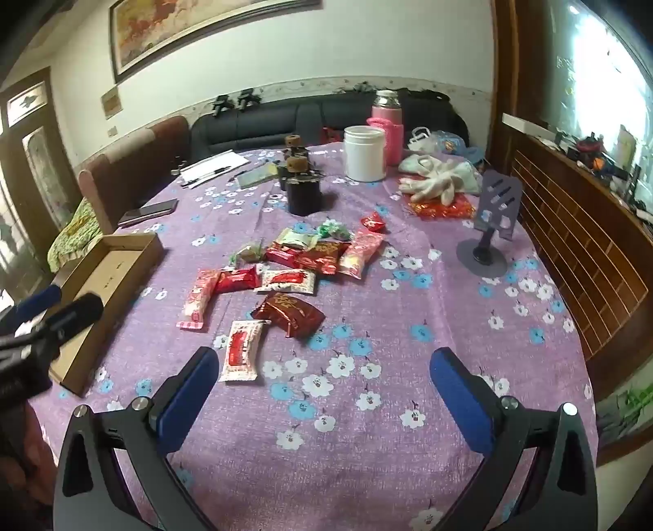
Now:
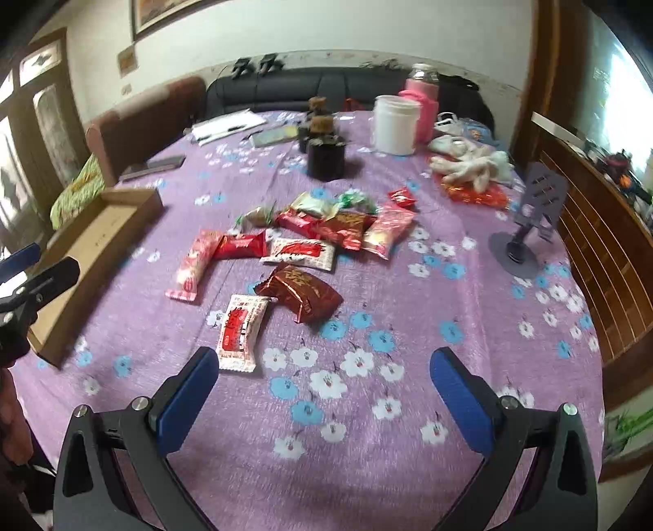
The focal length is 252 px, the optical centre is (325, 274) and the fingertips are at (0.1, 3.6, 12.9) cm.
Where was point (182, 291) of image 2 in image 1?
[190, 322]
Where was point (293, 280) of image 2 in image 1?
[281, 304]
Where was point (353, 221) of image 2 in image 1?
[329, 250]
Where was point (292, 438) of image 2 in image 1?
[291, 431]
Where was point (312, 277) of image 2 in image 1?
[298, 300]
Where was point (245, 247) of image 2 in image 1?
[240, 281]
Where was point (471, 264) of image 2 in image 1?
[438, 273]
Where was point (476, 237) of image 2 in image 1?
[441, 248]
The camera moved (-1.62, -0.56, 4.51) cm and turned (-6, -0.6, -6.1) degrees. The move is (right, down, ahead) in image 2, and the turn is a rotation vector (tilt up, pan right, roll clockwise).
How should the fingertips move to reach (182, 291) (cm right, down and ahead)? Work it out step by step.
In image 1: (190, 322)
Lens distortion: too large to triangulate
Depth ≈ 22.2 cm
Right of the camera ≈ -14.3 cm
Down from the camera ≈ 1.7 cm
From the fingertips = (right, down, depth) − fingertips = (-14.3, 1.7, 22.2) − (0.1, 3.6, 12.9) = (-14.4, -1.9, 9.3) cm
Would the fingertips close on that exact spot? no
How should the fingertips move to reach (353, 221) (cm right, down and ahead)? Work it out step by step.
In image 1: (329, 250)
Lens distortion: small
Without the rotation = (329, 250) rotated by (6, 0.6, 6.1) degrees = (336, 224)
Disparity in x = 336 − 353 = -17 px
Pixels from centre = 336 − 325 = 11 px
Depth = (focal length × move right − pixels from centre × move ahead) / disparity = (252 × (-1.62) − 11 × 4.51) / (-17) = (-408.24 − 49.61) / (-17) = -457.85 / (-17) = 26.9 cm
Right of the camera ≈ 3.1 cm
Down from the camera ≈ -5.8 cm
From the fingertips = (right, down, depth) − fingertips = (3.1, -5.8, 26.9) − (0.1, 3.6, 12.9) = (3.0, -9.4, 14.0) cm
Would the fingertips close on that exact spot? no
